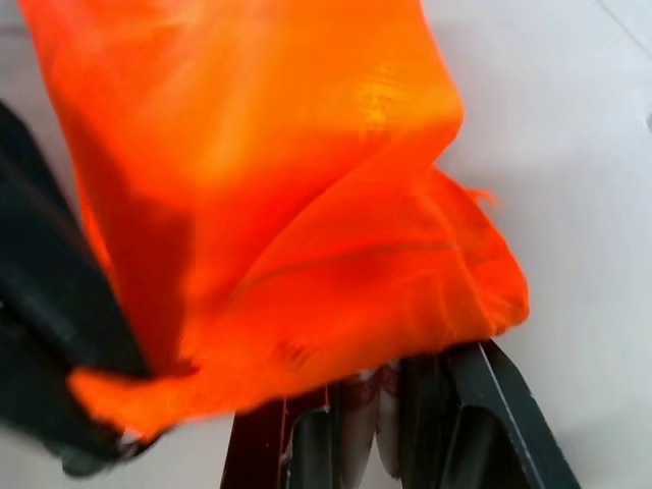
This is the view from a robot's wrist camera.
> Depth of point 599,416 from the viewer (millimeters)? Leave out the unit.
115
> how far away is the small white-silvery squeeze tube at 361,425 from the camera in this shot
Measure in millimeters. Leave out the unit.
67
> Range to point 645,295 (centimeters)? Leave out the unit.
13.5
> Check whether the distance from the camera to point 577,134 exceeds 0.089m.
yes
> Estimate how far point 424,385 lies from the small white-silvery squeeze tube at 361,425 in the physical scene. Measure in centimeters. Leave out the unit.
1.4
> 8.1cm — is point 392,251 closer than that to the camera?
yes
